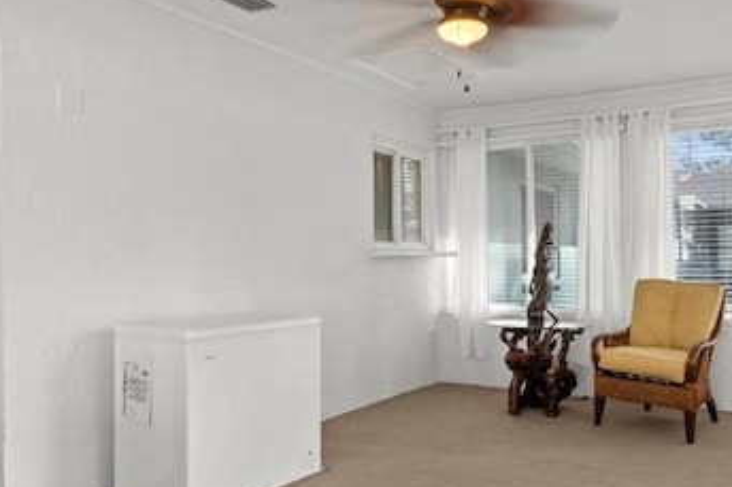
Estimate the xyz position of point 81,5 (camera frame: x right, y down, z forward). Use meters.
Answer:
(-1.32, -1.13, 3.60)

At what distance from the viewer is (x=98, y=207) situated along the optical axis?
142 inches

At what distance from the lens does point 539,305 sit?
4899mm

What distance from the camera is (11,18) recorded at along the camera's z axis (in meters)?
3.35

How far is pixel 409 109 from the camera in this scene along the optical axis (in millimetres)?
5909

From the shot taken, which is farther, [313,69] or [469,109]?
[469,109]

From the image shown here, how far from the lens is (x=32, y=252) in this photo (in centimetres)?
336

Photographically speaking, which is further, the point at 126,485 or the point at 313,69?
the point at 313,69

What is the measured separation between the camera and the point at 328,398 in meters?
4.96

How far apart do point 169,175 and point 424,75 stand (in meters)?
1.92

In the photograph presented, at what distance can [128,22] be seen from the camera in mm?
3800

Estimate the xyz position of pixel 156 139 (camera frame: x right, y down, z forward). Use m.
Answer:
(-1.08, -0.55, 3.90)

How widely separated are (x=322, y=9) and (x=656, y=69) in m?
2.42

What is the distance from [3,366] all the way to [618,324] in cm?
397

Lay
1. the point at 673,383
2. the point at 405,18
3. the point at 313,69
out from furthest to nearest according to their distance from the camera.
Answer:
the point at 313,69
the point at 673,383
the point at 405,18

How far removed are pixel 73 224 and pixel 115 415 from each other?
3.05 ft

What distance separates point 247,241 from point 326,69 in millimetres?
1449

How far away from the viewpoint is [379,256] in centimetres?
550

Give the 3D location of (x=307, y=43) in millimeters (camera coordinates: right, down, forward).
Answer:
(-342, -1270, 4557)

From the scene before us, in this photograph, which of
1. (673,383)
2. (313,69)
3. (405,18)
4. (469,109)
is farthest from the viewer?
(469,109)

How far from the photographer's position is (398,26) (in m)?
3.27

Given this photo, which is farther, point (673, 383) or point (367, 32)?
point (673, 383)

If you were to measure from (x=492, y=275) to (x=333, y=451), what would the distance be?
2.50 metres
